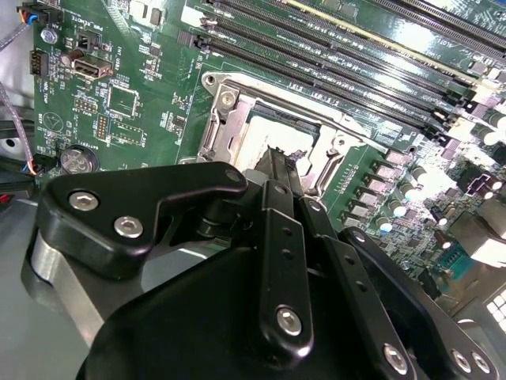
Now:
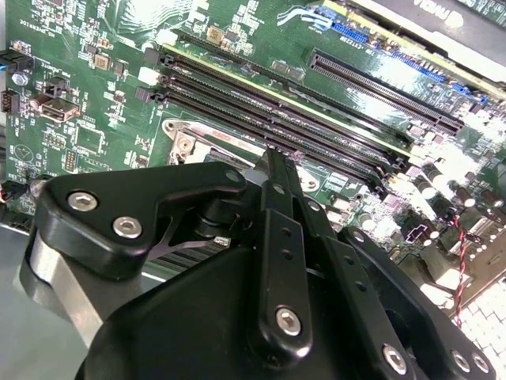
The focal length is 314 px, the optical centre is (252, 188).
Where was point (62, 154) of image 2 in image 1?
[94, 120]
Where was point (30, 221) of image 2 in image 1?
hidden
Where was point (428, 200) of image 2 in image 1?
[488, 148]
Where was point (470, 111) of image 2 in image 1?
out of view
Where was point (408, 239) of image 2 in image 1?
[468, 192]
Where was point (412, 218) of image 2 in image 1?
[469, 171]
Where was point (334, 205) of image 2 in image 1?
[387, 159]
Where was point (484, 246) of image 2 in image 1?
out of view
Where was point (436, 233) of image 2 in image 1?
[499, 184]
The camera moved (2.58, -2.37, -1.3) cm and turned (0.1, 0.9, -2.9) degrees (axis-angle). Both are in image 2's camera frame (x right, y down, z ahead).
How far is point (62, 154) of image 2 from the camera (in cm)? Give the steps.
In image 1: (94, 120)
Lens distortion: small
Corrected for the turn = (94, 120) rotated by (-0.1, -0.9, 2.9) degrees = (92, 112)
Parallax in y = 112 - 154 = -42 px
Pixels from centre = 112 - 188 = -76 px
Depth = (focal length * move down - pixels from centre * move ahead) / parallax = (314 * (-2.37) - (-76) * (-1.3)) / (-42) = (-744.18 - 98.8) / (-42) = -842.98 / (-42) = 20.1 cm
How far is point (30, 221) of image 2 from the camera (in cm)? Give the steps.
In image 1: hidden, so can't triangulate
Depth by eye ~ 22.9 cm
